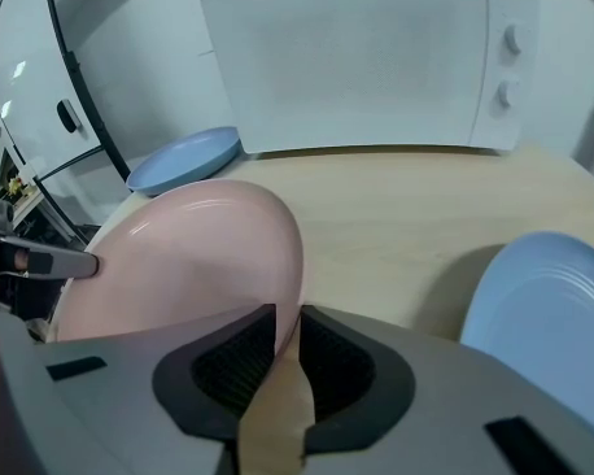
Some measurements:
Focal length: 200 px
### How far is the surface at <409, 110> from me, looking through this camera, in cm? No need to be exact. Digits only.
20

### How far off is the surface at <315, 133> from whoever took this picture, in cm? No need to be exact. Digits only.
25

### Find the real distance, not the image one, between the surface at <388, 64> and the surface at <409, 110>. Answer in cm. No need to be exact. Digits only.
7

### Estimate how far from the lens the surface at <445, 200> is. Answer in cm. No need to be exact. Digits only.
18

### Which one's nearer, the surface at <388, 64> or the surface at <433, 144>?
surface at <388, 64>

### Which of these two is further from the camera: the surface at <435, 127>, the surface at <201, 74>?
surface at <201, 74>

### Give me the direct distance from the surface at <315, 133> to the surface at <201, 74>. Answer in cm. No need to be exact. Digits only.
60

